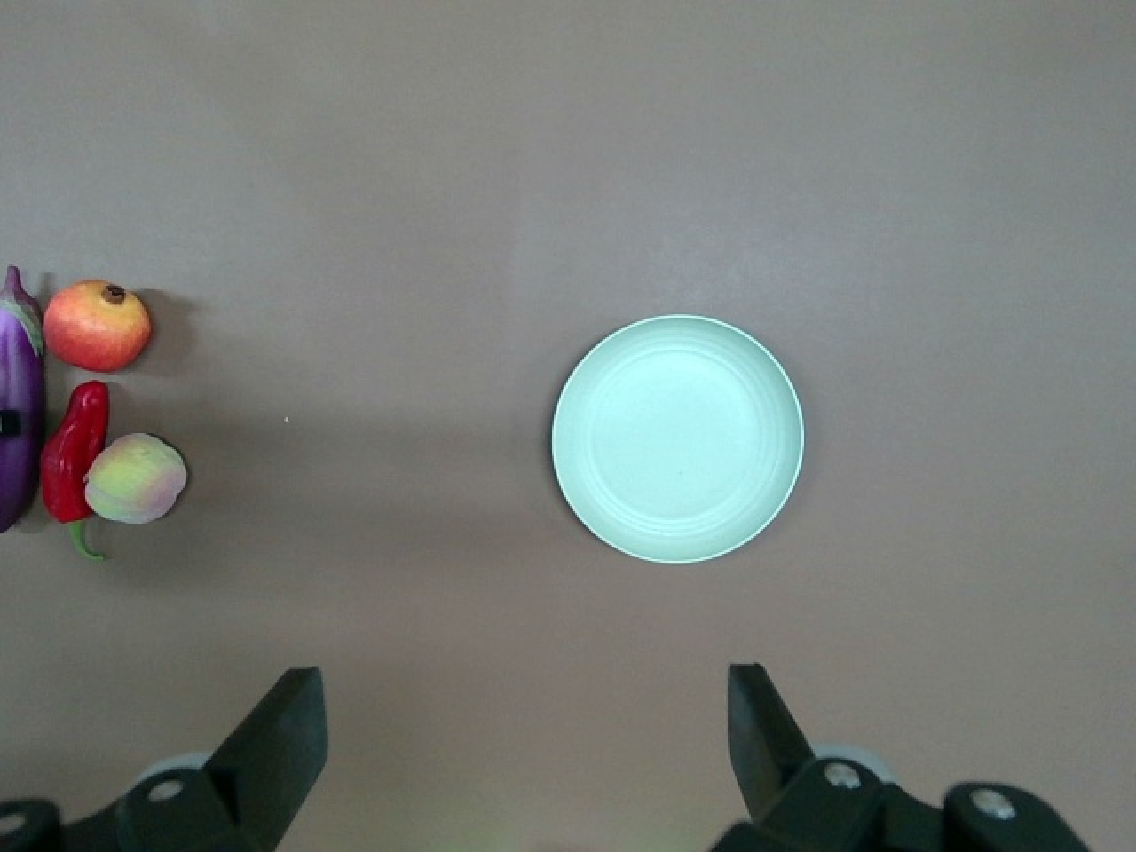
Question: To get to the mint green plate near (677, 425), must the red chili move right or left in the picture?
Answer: right

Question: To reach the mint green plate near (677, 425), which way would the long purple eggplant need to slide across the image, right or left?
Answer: right

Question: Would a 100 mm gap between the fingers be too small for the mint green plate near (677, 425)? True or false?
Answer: True

